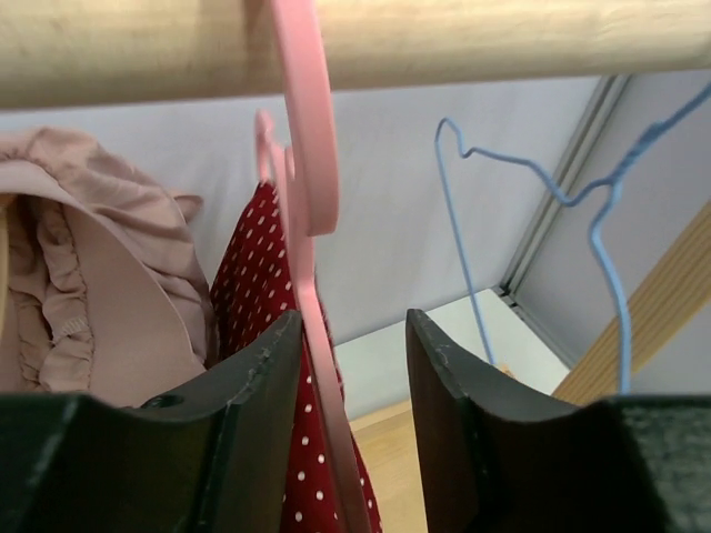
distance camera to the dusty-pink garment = 18.5 cm.
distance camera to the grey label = Not visible.
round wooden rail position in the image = 444,44
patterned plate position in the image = Not in frame.
